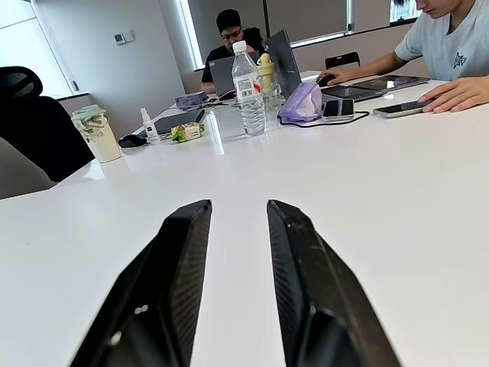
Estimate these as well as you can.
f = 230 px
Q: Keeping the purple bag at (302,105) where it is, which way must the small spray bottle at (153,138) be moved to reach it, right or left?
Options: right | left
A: right
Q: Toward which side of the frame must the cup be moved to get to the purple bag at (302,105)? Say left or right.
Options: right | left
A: right
